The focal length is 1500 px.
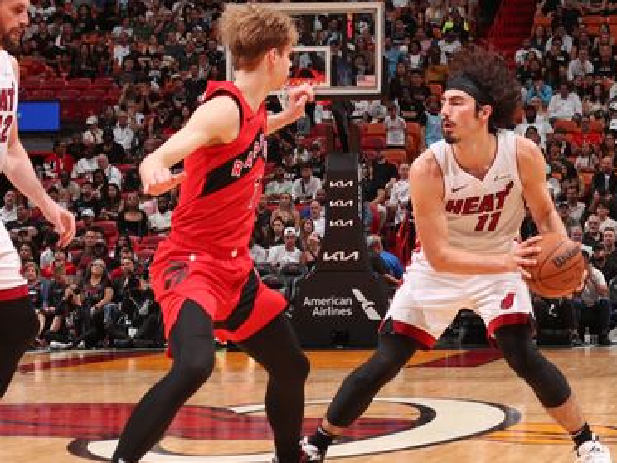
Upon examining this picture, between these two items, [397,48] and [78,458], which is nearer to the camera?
[78,458]

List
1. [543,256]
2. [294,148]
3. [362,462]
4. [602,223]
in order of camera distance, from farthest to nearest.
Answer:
[294,148] > [602,223] > [362,462] > [543,256]

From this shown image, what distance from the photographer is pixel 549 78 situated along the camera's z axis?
21699 mm

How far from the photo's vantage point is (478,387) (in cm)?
1068

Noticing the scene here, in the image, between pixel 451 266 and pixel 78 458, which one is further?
pixel 78 458

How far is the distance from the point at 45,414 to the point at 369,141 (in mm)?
12078

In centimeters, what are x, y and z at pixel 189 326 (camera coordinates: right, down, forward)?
(-42, 33, 533)

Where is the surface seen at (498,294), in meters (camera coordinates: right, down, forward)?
(0.78, 0.26, 6.14)

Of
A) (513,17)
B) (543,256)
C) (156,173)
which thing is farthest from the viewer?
(513,17)

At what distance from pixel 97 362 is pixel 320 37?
388cm

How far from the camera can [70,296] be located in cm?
1662

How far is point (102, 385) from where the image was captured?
37.1 ft

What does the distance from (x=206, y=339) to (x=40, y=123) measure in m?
17.8

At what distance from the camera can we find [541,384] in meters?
6.09

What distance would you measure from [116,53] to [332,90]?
1010 centimetres

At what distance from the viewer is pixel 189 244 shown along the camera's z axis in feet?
18.3

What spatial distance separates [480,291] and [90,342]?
35.3 feet

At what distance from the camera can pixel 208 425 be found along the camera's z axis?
845 cm

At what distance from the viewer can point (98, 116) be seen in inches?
886

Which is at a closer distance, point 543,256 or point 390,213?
point 543,256

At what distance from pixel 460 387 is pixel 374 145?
33.9ft

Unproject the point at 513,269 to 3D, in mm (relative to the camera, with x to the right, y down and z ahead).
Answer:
(784, 146, 5747)

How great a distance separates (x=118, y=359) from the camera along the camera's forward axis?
47.6 feet
